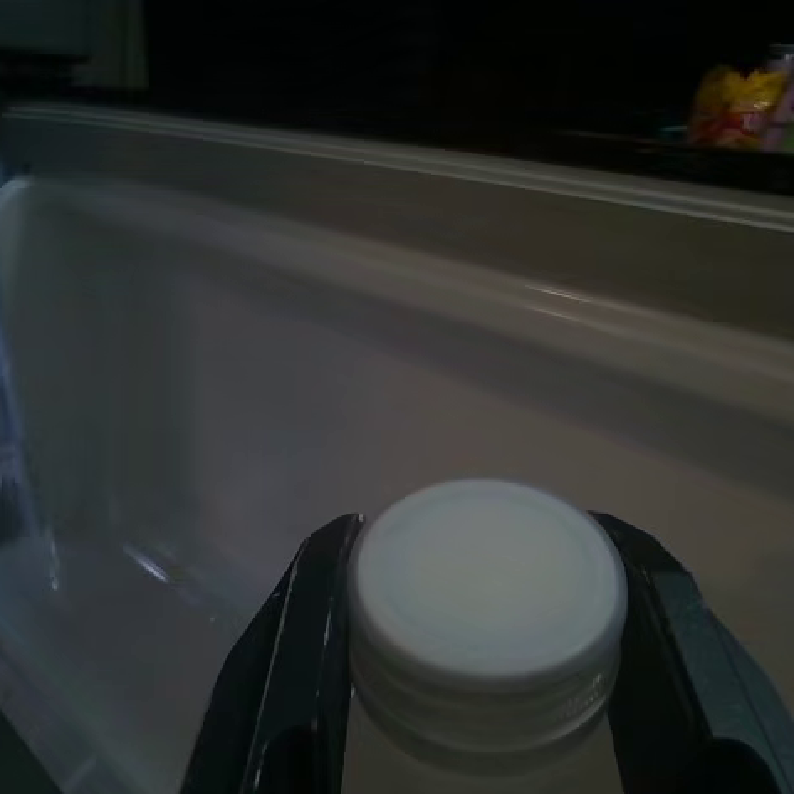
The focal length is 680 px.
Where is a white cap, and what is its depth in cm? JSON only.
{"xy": [485, 581], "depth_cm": 8.3}
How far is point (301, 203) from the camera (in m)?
0.211
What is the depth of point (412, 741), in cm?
8.0
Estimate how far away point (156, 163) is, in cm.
25.2
